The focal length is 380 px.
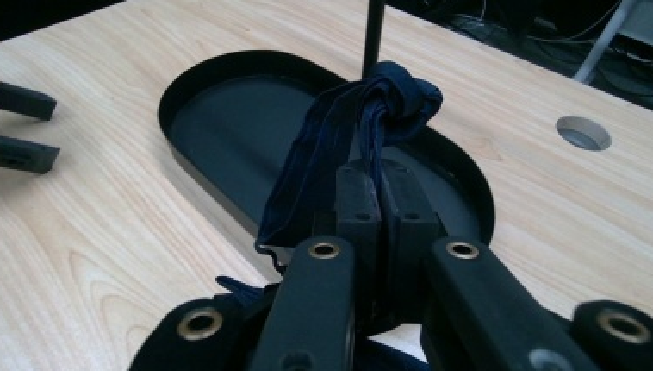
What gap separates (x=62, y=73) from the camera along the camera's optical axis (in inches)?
15.48

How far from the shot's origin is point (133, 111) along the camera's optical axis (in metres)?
0.355

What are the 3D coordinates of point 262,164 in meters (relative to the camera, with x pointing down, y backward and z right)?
(-0.017, -0.311, -0.052)

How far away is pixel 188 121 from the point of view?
1.131 feet

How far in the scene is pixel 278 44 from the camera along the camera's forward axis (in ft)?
1.429

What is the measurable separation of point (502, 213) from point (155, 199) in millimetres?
265

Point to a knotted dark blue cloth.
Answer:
[369,126]

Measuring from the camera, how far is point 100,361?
21.5 cm

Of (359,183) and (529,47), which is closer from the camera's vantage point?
(359,183)

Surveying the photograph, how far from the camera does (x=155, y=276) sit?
0.249m

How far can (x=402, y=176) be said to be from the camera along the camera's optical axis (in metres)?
0.102

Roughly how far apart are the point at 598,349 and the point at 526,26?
1707mm

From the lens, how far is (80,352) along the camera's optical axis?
0.717ft

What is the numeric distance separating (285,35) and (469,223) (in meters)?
0.314

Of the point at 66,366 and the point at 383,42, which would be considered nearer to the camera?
the point at 66,366

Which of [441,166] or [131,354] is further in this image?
[441,166]

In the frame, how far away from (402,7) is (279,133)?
4.778 feet

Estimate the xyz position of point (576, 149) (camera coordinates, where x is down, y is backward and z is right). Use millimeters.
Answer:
(-33, -330, 227)
